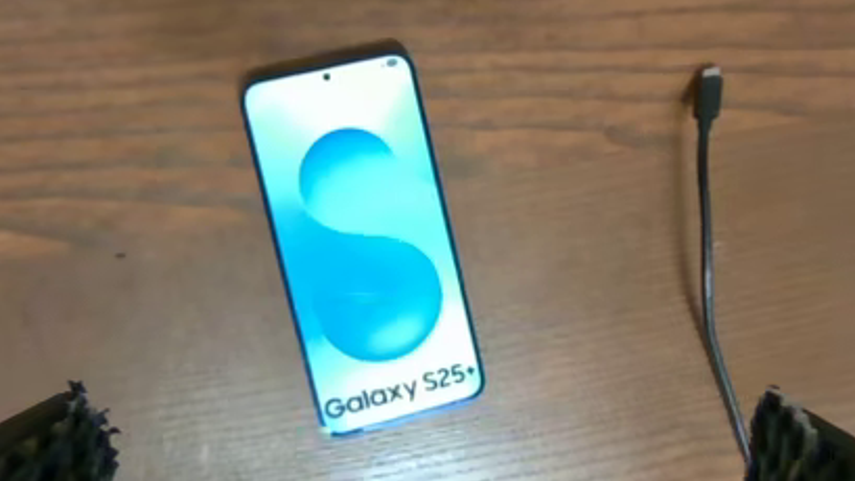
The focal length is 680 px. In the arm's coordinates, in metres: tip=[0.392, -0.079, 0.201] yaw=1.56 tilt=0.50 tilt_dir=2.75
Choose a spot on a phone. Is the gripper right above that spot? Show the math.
Phone: pixel (335, 118)
Where the gripper would land: (339, 281)
Error right in the picture ≈ -0.003 m
Error up in the picture ≈ 0.070 m
Picture right, in the arm's axes = (cos(yaw), sin(yaw)) = (cos(1.56), sin(1.56)) = (0.011, 1.000)
Picture up, in the arm's axes = (-sin(yaw), cos(yaw)) = (-1.000, 0.011)
Move = error right × picture right + error up × picture up = -0.003 × (0.011, 1.000) + 0.070 × (-1.000, 0.011) = (-0.070, -0.002) m
New position = tip + move = (0.392, -0.079) + (-0.070, -0.002) = (0.322, -0.081) m
Length of the move = √((-0.070)² + (-0.002)²) = 0.070 m
Lined up (within 0.02 m)? 0.070 ≥ 0.02, so no
